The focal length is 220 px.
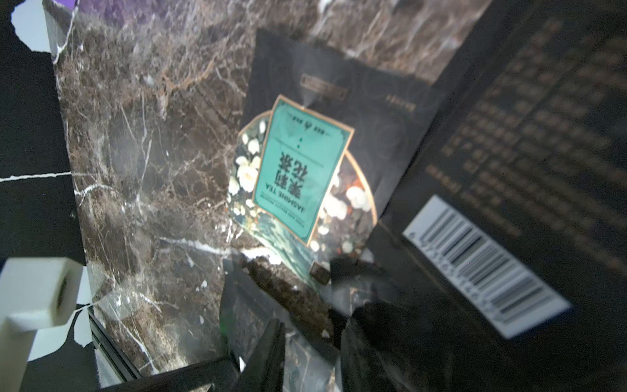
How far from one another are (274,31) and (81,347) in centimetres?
53.8

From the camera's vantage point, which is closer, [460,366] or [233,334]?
[460,366]

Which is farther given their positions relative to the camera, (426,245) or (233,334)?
(233,334)

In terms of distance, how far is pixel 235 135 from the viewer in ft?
0.393

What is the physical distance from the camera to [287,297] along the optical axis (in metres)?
0.116

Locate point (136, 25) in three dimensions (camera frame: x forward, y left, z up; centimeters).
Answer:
(16.0, 12.7, 11.9)

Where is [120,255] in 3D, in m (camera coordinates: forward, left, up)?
(0.253, 0.218, -0.059)

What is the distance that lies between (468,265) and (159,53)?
204mm

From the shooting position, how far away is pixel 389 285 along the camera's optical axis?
8.1cm

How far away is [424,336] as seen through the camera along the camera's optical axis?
0.252 ft

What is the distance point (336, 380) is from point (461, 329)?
59 mm

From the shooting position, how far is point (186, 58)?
0.134m

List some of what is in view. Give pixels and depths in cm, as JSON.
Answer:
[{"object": "jasmine sachet", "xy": [302, 169], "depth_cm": 9.2}]

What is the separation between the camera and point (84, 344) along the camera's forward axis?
36.5cm

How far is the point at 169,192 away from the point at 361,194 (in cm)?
15.4

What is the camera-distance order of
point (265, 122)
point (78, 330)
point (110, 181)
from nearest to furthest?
point (265, 122), point (110, 181), point (78, 330)

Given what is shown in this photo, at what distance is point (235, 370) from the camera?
15.0 cm

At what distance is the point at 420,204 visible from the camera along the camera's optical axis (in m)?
0.070
